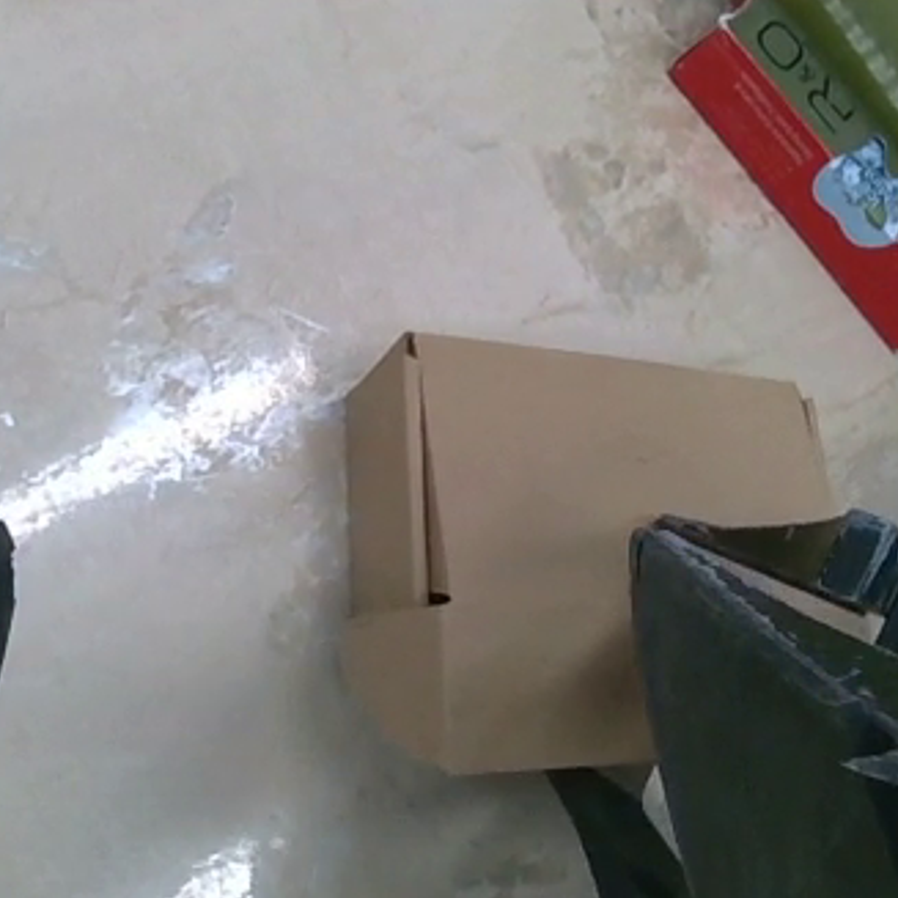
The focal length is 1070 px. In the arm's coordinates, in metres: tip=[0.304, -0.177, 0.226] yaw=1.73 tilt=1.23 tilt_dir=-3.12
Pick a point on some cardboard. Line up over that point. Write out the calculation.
Cardboard: pixel (506, 468)
Spot straight below the gripper: (76, 672)
Offset right in the picture ≈ 0.122 m
Offset up in the picture ≈ 0.065 m
Picture right, in the arm's axes = (cos(yaw), sin(yaw)) = (cos(1.73), sin(1.73)) = (-0.159, 0.987)
Picture up, in the arm's axes = (-sin(yaw), cos(yaw)) = (-0.987, -0.159)
Move = offset right * picture right + offset up * picture up = 0.122 * (-0.159, 0.987) + 0.065 * (-0.987, -0.159) = (-0.084, 0.110) m
Goal = tip + move = (0.304, -0.177) + (-0.084, 0.110) = (0.220, -0.067) m
Distance to move = sqrt((-0.084)^2 + 0.110^2) = 0.138 m
Lined up before moving (within 0.02 m)? 0.138 >= 0.02, so no
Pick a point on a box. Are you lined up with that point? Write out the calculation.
Box: pixel (792, 124)
Spot straight below the gripper: (76, 672)
Offset right in the picture ≈ 0.298 m
Offset up in the picture ≈ 0.257 m
Picture right, in the arm's axes = (cos(yaw), sin(yaw)) = (cos(1.73), sin(1.73)) = (-0.159, 0.987)
Picture up, in the arm's axes = (-sin(yaw), cos(yaw)) = (-0.987, -0.159)
Move = offset right * picture right + offset up * picture up = 0.298 * (-0.159, 0.987) + 0.257 * (-0.987, -0.159) = (-0.301, 0.253) m
Goal = tip + move = (0.304, -0.177) + (-0.301, 0.253) = (0.003, 0.076) m
Distance to move = sqrt((-0.301)^2 + 0.253^2) = 0.393 m
Lined up (within 0.02 m)? 0.393 >= 0.02, so no
